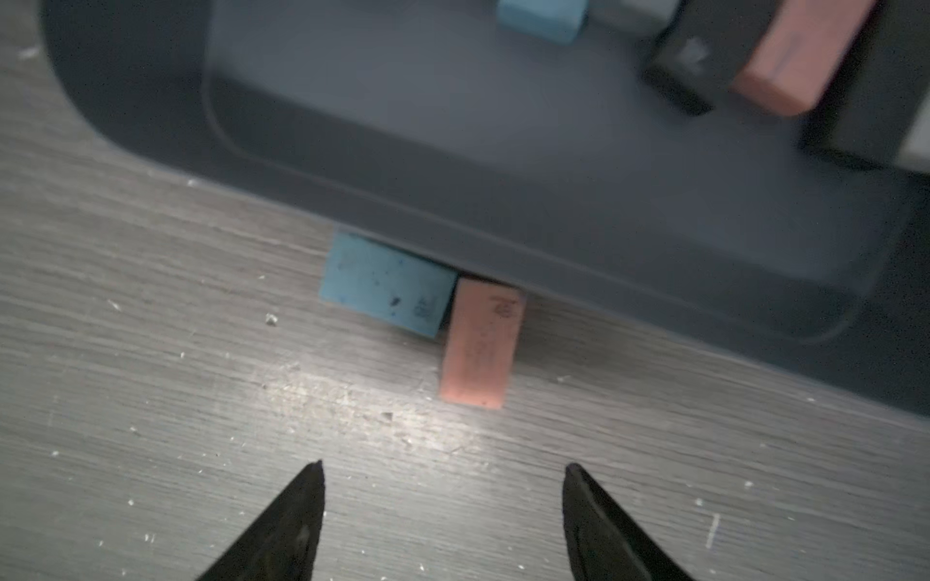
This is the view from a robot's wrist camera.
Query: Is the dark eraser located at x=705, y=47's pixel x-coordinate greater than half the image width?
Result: Yes
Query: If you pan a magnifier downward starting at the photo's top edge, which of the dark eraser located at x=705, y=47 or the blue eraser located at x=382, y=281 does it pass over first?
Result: The dark eraser
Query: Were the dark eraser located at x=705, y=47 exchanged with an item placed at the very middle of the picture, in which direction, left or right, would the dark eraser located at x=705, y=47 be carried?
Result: Left
